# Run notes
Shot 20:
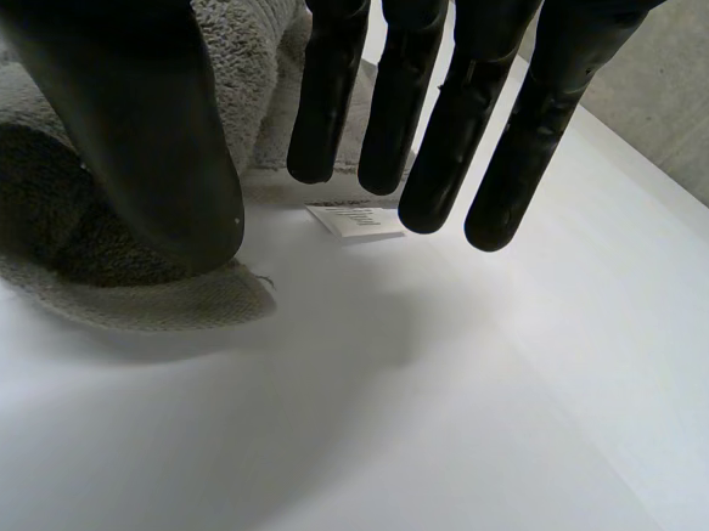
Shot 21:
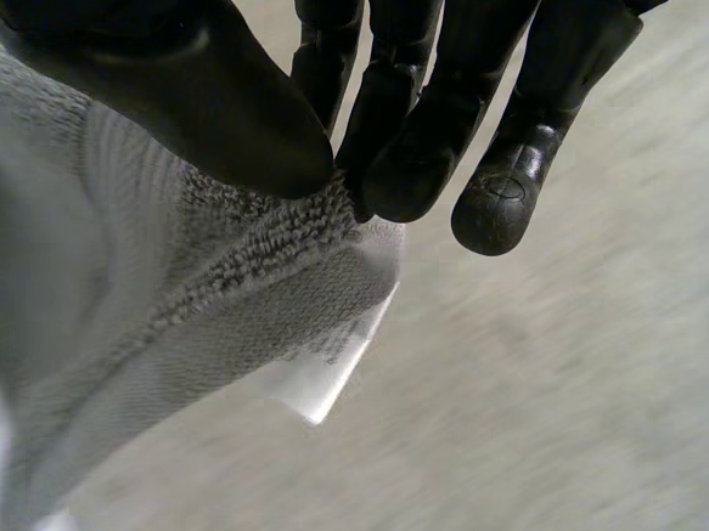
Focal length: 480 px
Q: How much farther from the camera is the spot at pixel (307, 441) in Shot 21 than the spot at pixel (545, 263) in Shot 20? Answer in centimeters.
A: 25.9
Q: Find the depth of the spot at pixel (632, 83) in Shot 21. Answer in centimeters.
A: 66.3
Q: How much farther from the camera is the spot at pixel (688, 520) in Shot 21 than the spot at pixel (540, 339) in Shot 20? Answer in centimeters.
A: 27.8
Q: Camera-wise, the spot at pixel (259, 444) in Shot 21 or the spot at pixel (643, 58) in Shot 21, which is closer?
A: spot at pixel (259, 444) in Shot 21
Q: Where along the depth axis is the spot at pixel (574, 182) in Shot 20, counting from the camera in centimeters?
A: 42.6
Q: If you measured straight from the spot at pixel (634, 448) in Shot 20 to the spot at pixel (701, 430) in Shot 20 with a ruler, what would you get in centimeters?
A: 5.6
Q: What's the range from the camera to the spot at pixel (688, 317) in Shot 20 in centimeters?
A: 32.7
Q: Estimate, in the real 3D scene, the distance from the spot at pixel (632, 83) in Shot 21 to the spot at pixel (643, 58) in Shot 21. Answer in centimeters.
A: 4.5
